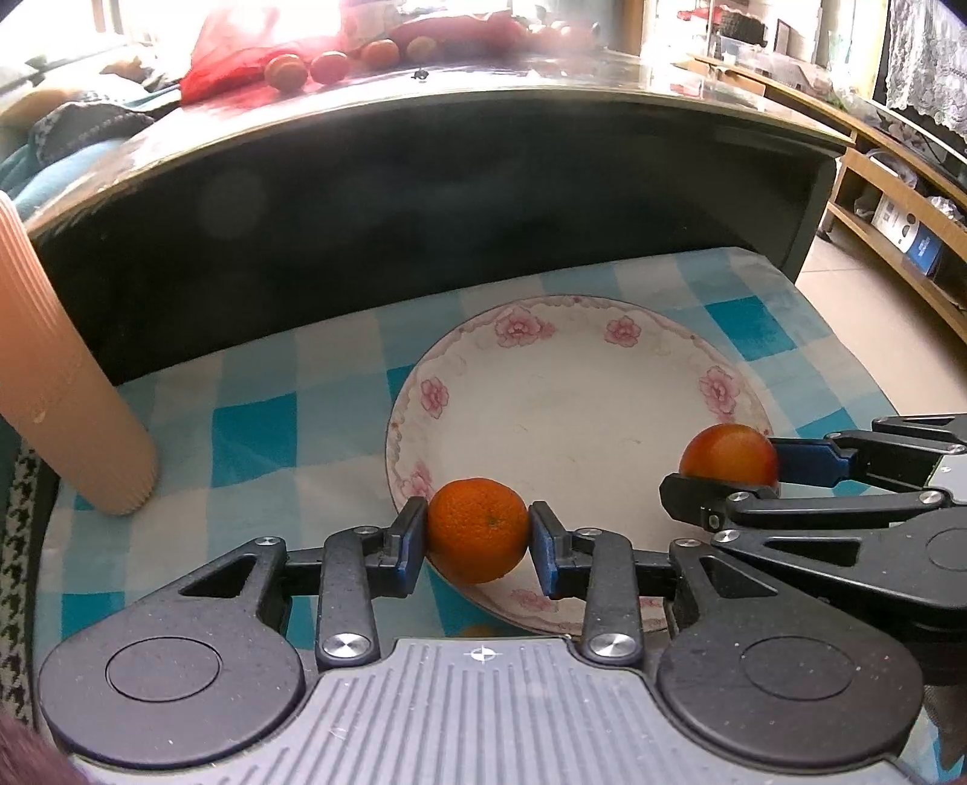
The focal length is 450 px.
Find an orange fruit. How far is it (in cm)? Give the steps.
Position in the image: (478, 527)
Opposite edges: (478, 478), (478, 583)
Size in pixels = 583 - 478 = 105 px
True size ~ 3.2 cm
Distance = focal length * true size / size in pixels = 450 * 3.2 / 105 = 13.7 cm
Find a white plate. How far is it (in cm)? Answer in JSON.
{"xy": [565, 399], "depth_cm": 23.4}
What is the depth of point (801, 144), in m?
0.241
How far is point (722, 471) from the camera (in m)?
0.149
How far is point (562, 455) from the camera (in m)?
0.217
